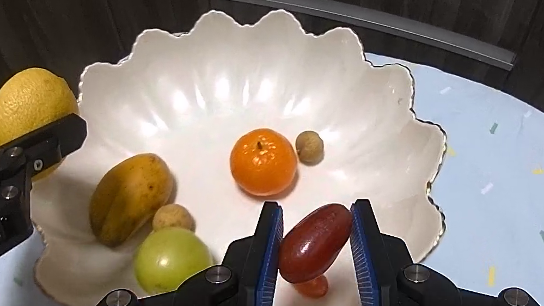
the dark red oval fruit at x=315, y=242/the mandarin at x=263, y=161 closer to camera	dark red oval fruit
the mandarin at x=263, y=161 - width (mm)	46
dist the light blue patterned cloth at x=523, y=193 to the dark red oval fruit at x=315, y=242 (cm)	23
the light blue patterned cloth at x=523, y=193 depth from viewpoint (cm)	24
